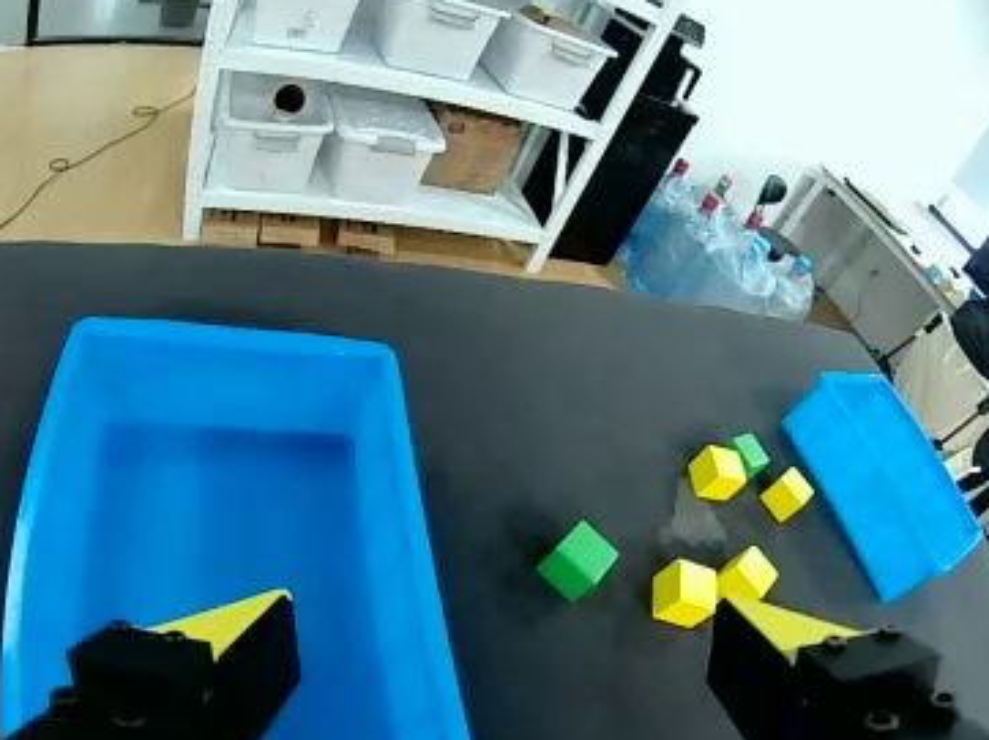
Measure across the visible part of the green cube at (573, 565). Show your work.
True span ~ 3.9 cm
Endpoints: (553, 586), (602, 538)
Span in pixels = sqrt((602 - 553)**2 + (586 - 538)**2) = 69 px
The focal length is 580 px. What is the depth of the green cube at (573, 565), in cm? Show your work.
Depth = focal length * true span / span in pixels = 580 * 3.9 / 69 = 32.8 cm
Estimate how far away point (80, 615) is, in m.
0.196
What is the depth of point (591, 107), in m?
1.603
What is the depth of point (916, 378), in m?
1.564
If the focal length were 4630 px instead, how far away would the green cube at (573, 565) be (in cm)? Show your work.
Depth = focal length * true span / span in pixels = 4630 * 3.9 / 69 = 261.7 cm
